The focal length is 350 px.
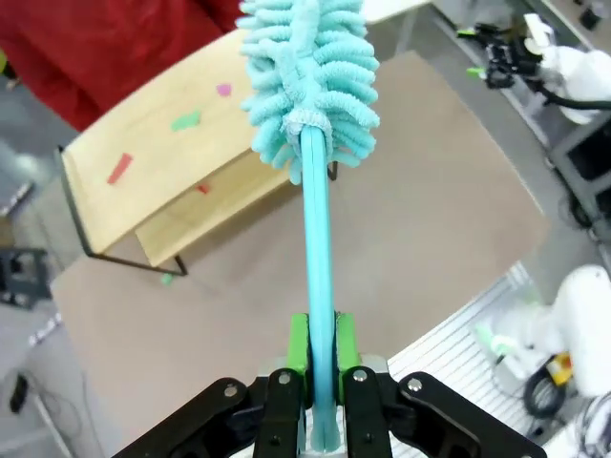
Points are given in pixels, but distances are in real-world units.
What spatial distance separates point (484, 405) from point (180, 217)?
0.89 m

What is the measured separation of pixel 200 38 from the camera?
24.99 inches

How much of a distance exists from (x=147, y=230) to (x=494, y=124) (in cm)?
193.1

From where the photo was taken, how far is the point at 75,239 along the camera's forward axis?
1764 millimetres

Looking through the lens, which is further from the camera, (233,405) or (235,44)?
(235,44)

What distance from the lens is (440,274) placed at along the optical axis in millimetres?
726

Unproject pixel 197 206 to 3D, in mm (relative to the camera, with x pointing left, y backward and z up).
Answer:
(208, -610, 52)

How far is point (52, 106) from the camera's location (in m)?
0.59

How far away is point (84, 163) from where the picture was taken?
44.5 cm

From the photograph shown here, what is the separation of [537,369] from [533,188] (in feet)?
4.36

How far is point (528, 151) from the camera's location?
174.1cm

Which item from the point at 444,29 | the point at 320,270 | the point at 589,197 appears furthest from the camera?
the point at 444,29

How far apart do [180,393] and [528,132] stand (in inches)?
85.90

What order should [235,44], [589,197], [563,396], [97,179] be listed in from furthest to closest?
[589,197], [563,396], [235,44], [97,179]

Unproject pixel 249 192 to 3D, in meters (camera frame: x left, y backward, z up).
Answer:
(0.110, -0.610, 0.077)

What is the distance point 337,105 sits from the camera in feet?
0.42

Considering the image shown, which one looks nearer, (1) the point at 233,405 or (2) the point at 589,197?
(1) the point at 233,405

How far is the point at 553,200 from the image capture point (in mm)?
1677

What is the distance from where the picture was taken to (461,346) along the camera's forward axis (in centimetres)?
82.3

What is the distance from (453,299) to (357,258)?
236mm

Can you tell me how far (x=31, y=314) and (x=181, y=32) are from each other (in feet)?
6.79

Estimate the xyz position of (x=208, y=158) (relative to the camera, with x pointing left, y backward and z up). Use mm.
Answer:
(134, -434, 100)

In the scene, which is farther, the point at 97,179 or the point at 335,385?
the point at 97,179
